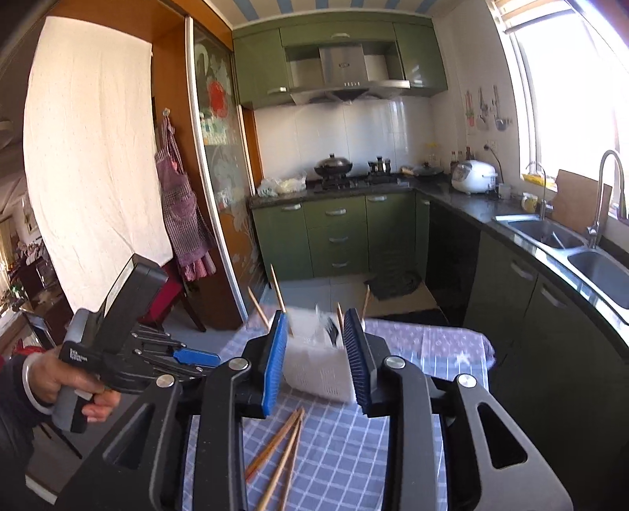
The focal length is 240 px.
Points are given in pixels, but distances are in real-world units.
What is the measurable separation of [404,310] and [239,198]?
1434 millimetres

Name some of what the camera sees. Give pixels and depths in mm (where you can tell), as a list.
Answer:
- loose chopsticks [285, 459]: 278 mm
- sink [550, 236]

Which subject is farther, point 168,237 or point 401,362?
point 168,237

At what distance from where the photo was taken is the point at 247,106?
1735 mm

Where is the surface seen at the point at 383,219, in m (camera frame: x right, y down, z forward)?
(0.543, -0.310, 1.796)

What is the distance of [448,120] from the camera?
5.345 feet

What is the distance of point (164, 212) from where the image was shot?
118.3 centimetres

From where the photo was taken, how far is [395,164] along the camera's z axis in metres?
2.10

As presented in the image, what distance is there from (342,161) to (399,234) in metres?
0.74

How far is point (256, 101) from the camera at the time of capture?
1.62m

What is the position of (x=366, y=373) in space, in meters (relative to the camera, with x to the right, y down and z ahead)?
(0.018, 0.039, 0.075)

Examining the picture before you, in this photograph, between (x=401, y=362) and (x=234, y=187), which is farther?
(x=234, y=187)

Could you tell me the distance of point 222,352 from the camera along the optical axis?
0.53 metres

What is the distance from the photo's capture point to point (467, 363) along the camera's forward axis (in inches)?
15.08

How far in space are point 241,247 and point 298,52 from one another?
1.73 metres

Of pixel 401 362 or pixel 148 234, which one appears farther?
pixel 148 234

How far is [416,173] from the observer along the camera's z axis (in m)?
1.72

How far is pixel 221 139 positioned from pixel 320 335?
1.51m
